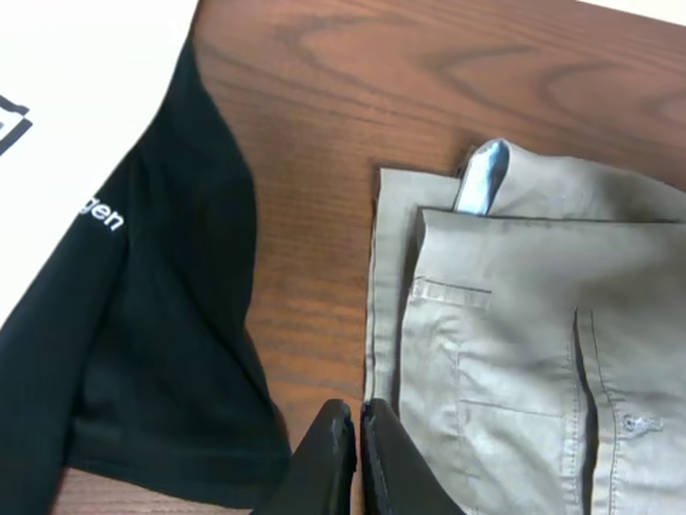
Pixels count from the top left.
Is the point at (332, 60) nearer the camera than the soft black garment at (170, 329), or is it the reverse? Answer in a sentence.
The soft black garment at (170, 329) is the nearer one.
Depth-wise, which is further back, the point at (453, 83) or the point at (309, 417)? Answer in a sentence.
My answer is the point at (453, 83).
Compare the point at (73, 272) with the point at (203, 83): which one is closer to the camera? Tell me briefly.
The point at (73, 272).
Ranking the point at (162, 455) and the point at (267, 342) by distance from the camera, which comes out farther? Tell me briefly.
Looks like the point at (267, 342).
